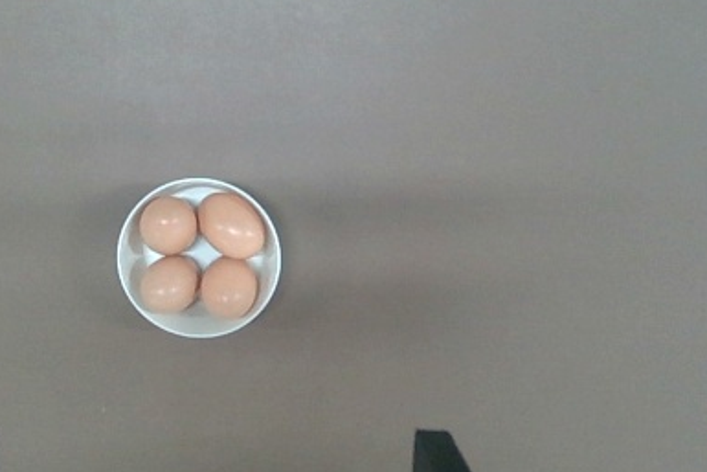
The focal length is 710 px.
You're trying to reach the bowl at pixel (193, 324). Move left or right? Left
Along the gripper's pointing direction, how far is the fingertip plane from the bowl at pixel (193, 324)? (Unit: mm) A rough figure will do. 365 mm
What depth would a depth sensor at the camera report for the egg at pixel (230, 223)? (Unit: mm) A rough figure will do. 517 mm
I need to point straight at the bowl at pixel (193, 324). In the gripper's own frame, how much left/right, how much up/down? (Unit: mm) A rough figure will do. 34 mm to the left / 85 mm down
